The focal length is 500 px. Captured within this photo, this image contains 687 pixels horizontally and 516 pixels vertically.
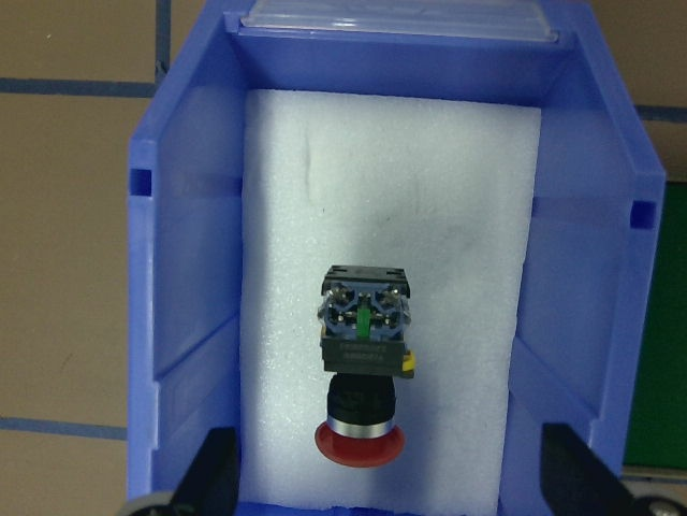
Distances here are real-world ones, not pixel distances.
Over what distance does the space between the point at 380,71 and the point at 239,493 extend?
0.894 ft

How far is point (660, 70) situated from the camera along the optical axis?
0.306 meters

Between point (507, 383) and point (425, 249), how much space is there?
9.6cm

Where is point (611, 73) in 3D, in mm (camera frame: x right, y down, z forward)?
(118, -83, 221)

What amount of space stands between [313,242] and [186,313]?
9.3 cm

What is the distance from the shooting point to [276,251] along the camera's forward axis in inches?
11.84

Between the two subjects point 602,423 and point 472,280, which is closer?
point 602,423

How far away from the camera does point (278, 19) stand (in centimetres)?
25.2

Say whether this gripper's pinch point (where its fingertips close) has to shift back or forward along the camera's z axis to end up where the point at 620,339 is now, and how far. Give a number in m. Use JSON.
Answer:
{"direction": "forward", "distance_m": 0.030}

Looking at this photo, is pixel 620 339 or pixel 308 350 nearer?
pixel 620 339

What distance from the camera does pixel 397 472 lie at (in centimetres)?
31.3

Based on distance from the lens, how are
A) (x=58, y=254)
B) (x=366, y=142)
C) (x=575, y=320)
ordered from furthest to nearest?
(x=58, y=254)
(x=366, y=142)
(x=575, y=320)

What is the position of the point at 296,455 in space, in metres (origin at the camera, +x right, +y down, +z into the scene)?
(-0.031, 0.123, 0.315)

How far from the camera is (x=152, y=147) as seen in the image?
19.2 cm

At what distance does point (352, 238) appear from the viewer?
0.975 feet

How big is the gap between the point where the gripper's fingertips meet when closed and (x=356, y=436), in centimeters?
4.1

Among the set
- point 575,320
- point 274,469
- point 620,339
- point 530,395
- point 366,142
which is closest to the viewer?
point 620,339

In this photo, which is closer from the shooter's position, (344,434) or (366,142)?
(344,434)

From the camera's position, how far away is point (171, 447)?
226 millimetres

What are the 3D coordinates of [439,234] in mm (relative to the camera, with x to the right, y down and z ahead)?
(55, -15, 294)

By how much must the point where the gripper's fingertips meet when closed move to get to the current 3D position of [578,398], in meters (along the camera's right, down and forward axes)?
(0.087, 0.002, 0.053)

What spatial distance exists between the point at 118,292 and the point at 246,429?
12.9 cm

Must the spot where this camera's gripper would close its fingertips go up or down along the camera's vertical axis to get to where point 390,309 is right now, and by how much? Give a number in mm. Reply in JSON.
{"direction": "up", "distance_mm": 38}

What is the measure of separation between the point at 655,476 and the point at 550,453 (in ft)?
0.572

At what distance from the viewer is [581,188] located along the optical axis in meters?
0.227

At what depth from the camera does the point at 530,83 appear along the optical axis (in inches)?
10.58

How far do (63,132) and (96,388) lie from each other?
0.178m
